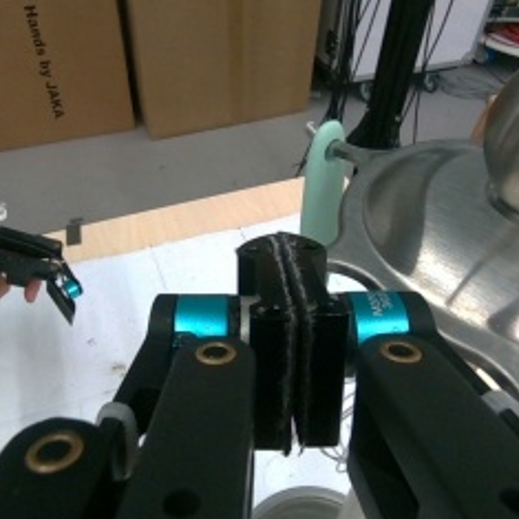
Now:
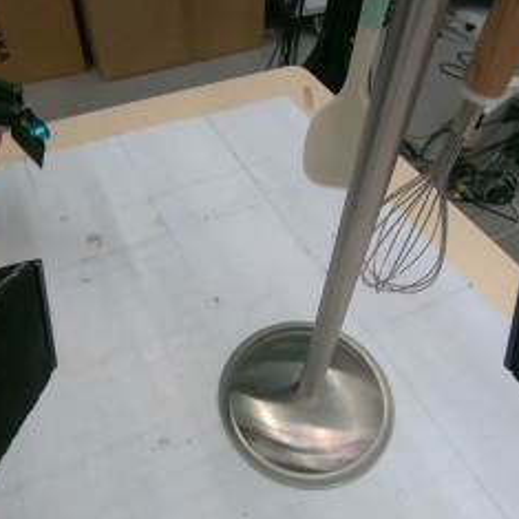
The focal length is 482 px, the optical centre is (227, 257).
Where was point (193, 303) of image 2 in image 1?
hidden
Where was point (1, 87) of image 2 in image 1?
[42, 244]
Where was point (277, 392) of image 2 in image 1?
out of view
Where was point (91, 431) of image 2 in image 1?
out of view
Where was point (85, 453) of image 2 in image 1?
out of view
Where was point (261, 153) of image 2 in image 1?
hidden
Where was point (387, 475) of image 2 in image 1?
out of view
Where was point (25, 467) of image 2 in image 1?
out of view
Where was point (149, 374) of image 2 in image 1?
out of view
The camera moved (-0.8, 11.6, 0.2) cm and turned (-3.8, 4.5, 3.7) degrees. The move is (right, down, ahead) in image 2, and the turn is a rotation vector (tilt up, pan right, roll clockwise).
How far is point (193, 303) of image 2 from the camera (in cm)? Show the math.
Match in image 1: hidden, so can't triangulate
Estimated depth ≈ 47.3 cm
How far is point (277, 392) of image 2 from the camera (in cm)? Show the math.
Match in image 1: out of view, so can't triangulate
Estimated depth ≈ 40.7 cm
